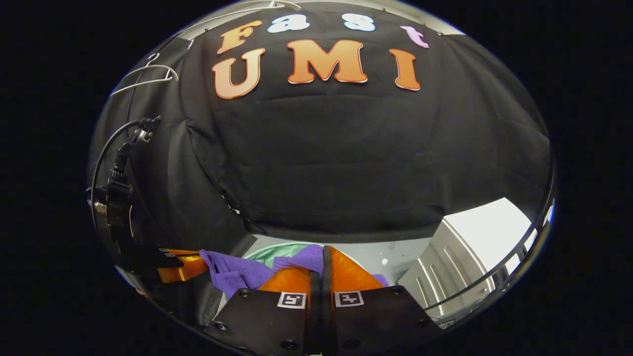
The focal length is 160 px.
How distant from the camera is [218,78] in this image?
539 millimetres

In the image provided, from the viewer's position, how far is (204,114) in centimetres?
64.6

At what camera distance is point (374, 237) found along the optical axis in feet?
3.172

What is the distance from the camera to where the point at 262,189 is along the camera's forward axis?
2.848 ft

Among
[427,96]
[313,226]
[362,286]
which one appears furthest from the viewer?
[313,226]

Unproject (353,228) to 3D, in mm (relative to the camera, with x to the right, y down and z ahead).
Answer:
(230, 339, 963)

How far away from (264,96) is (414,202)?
107.6 centimetres

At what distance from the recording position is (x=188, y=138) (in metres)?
0.641

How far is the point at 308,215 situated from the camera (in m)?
0.937

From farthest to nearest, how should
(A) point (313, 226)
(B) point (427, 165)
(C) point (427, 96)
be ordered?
1. (A) point (313, 226)
2. (B) point (427, 165)
3. (C) point (427, 96)

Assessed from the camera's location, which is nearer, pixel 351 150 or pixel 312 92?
pixel 312 92

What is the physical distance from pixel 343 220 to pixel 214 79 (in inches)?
48.30

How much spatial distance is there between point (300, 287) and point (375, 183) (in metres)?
0.795

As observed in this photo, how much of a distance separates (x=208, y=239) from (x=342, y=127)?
1.050 m

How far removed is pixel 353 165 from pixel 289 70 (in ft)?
2.001

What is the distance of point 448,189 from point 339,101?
0.934 meters

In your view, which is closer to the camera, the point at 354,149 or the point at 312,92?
the point at 312,92

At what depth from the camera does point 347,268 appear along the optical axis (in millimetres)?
102

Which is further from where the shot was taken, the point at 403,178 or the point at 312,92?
the point at 403,178

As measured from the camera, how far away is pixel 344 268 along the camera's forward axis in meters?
0.102

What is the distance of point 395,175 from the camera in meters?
0.775

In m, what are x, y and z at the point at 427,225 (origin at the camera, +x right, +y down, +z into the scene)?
(0.821, 0.370, 0.941)

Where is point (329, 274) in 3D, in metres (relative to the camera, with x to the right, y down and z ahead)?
(0.008, 0.073, 0.093)
